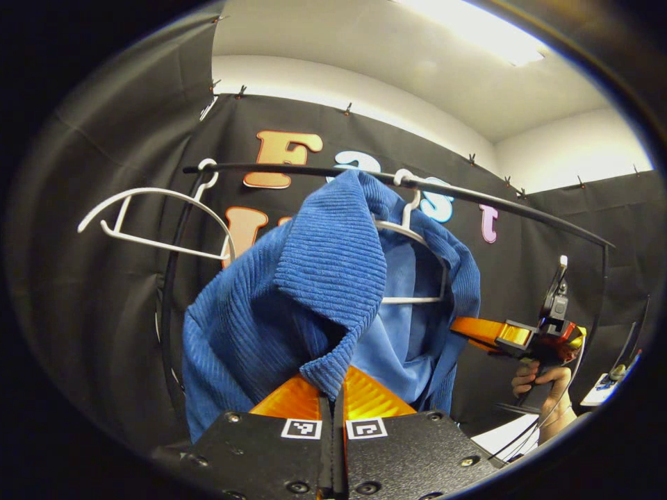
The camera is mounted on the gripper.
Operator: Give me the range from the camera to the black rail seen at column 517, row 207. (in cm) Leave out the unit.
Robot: 24.5
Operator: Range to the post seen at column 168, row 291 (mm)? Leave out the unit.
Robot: 296
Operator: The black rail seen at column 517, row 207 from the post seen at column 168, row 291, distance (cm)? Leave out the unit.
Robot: 58.4
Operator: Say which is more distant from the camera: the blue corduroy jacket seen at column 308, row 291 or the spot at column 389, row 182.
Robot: spot at column 389, row 182
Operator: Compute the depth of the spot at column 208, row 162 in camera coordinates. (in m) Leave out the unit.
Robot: 0.325
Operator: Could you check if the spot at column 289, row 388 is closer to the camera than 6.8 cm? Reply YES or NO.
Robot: NO
